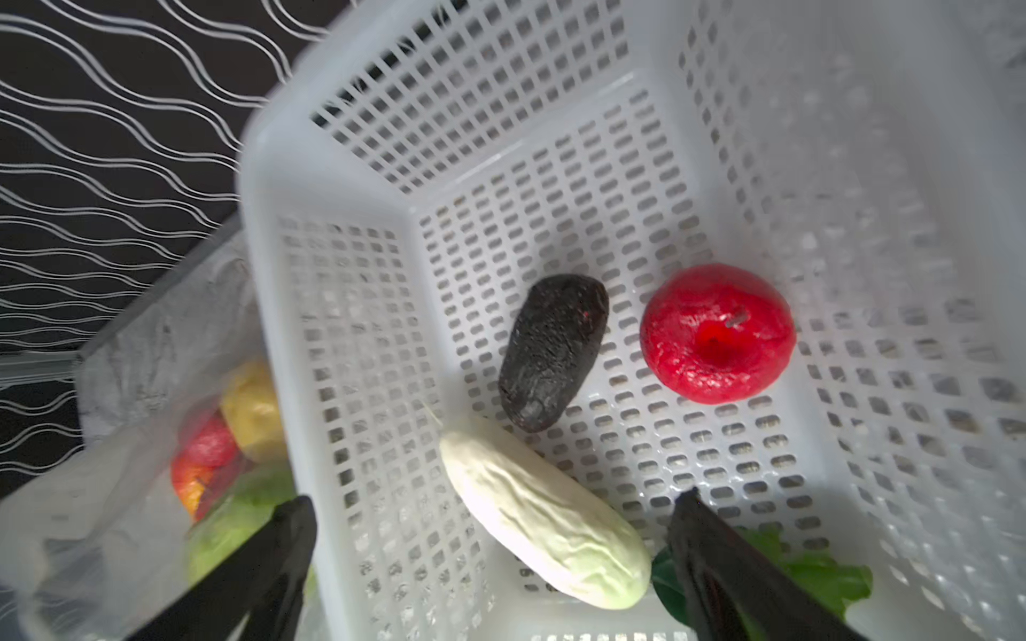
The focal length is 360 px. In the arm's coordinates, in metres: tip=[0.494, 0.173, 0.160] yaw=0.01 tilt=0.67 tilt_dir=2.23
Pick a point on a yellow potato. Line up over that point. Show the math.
Yellow potato: at (251, 412)
Going straight down, the gripper lands at: (589, 407)
Error right in the image ≈ -0.252 m
Error up in the image ≈ -0.015 m
Image right, in the arm's axes = (cos(yaw), sin(yaw)) = (cos(0.01), sin(0.01)) = (1.000, 0.010)
Image up, in the arm's axes = (-sin(yaw), cos(yaw)) = (-0.010, 1.000)
Move = error right * image right + error up * image up = -0.252 * (1.000, 0.010) + (-0.015) * (-0.010, 1.000) = (-0.252, -0.018) m
Target = tip + move = (0.494, 0.173) + (-0.252, -0.018) = (0.242, 0.155) m
Distance to move = sqrt((-0.252)^2 + (-0.018)^2) = 0.253 m
Lined up to begin with (within 0.02 m)? 0.253 >= 0.02, so no
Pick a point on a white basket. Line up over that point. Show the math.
White basket: at (482, 145)
Going straight down, the gripper lands at: (589, 407)
Error right in the image ≈ -0.061 m
Error up in the image ≈ 0.158 m
Image right, in the arm's axes = (cos(yaw), sin(yaw)) = (cos(0.01), sin(0.01)) = (1.000, 0.010)
Image up, in the arm's axes = (-sin(yaw), cos(yaw)) = (-0.010, 1.000)
Move = error right * image right + error up * image up = -0.061 * (1.000, 0.010) + 0.158 * (-0.010, 1.000) = (-0.063, 0.157) m
Target = tip + move = (0.494, 0.173) + (-0.063, 0.157) = (0.431, 0.330) m
Distance to move = sqrt((-0.063)^2 + 0.157^2) = 0.169 m
Lined up to begin with (within 0.02 m)? 0.169 >= 0.02, so no
